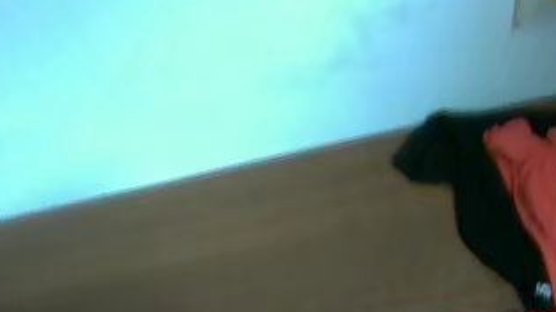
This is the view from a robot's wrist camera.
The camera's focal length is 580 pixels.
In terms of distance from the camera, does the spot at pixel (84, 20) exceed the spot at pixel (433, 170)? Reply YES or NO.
NO
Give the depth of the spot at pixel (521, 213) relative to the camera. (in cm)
66.7 cm
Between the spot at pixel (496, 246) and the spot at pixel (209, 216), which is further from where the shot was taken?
the spot at pixel (209, 216)
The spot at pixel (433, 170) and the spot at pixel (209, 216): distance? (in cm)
30.2 cm
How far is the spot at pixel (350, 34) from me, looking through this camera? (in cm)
71.9 cm
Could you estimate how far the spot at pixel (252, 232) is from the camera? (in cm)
74.3 cm
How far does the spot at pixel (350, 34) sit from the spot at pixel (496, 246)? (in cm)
30.4 cm
